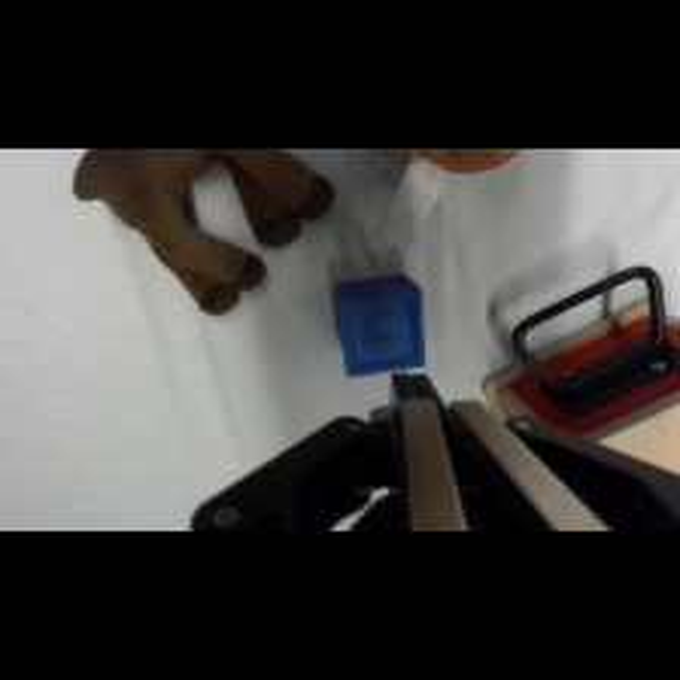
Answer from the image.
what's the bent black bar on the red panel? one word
handle

Tell me the distance from the viewpoint to the blue cube at (377, 326). (in centimeters)
24.8

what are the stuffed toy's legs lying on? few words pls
a white cloth

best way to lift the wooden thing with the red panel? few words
by its black handle

Tell me how far it is between the spot at (129, 247) and the spot at (165, 210). (in centimeters)
6.9

How far away from the viewer does the spot at (95, 362) sit? (in centimeters)
29.5

What distance is the spot at (165, 210) from the camera at? (in centimeters)
22.0

